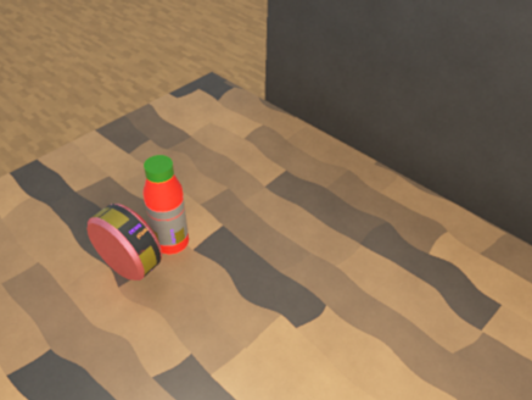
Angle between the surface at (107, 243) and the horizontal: 90 degrees
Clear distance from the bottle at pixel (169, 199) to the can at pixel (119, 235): 0.02 metres
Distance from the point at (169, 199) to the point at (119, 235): 0.06 metres
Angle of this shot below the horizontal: 44 degrees
